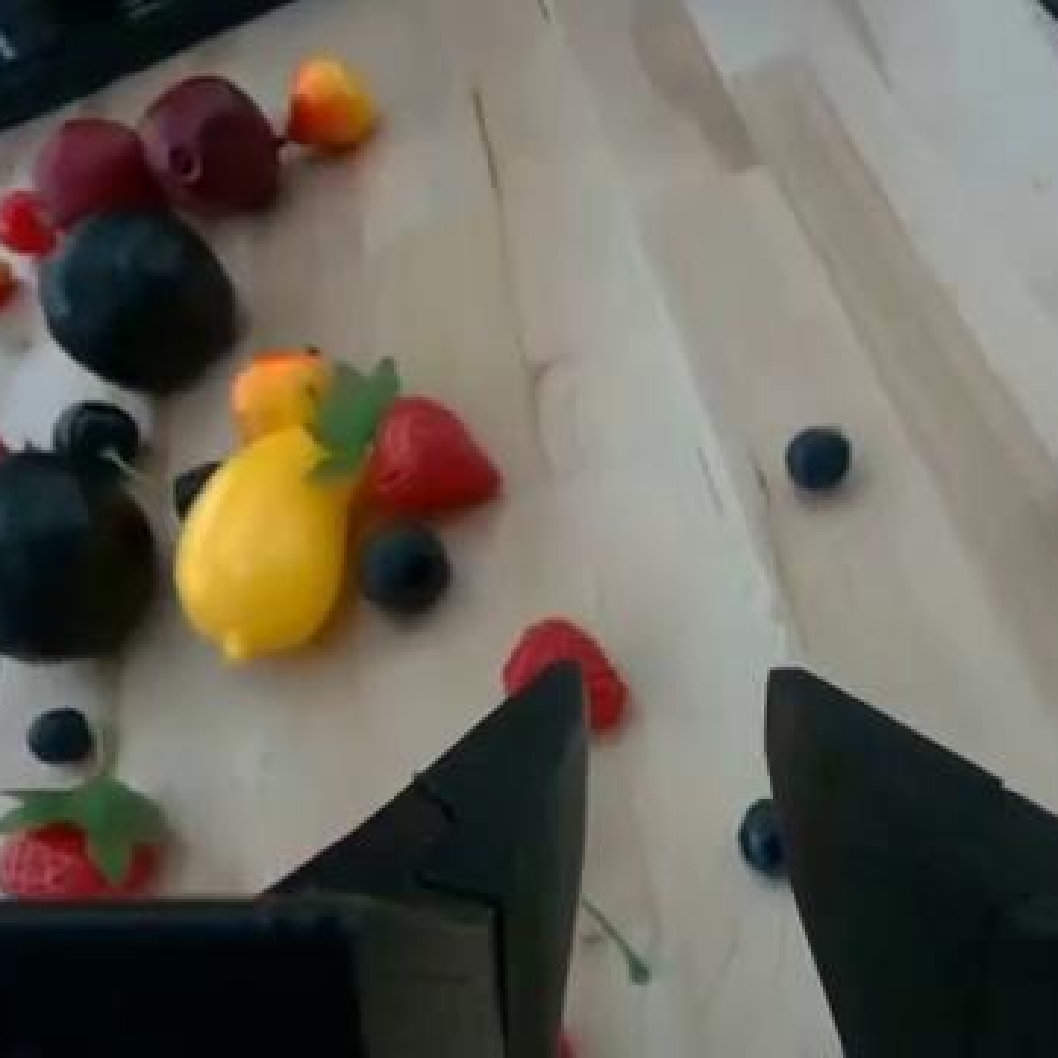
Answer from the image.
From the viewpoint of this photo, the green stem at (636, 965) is 18.5 cm away.
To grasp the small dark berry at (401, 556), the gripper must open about 2.2 cm.
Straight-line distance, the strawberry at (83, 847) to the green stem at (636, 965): 12.8 cm.
